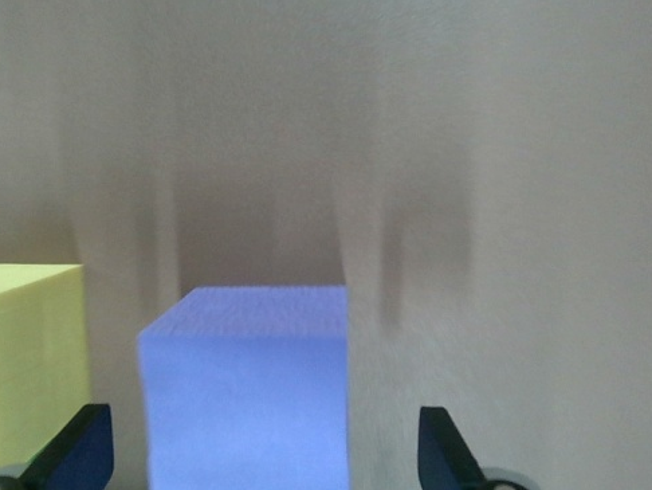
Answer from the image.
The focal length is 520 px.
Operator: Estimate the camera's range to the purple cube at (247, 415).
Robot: 5.5 in.
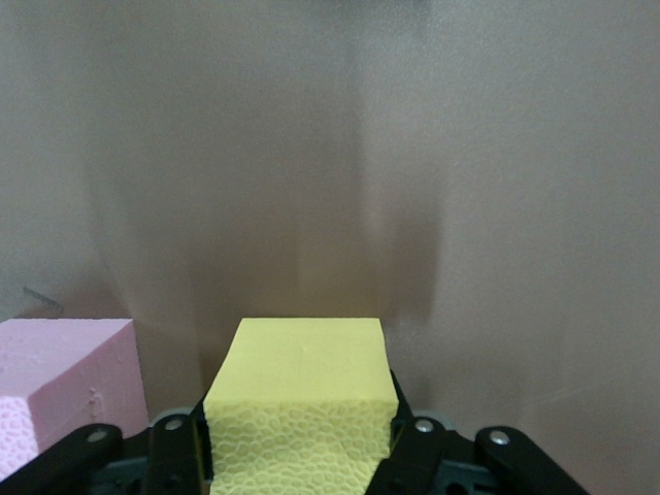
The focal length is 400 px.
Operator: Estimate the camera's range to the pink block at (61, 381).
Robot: 5.3 in.
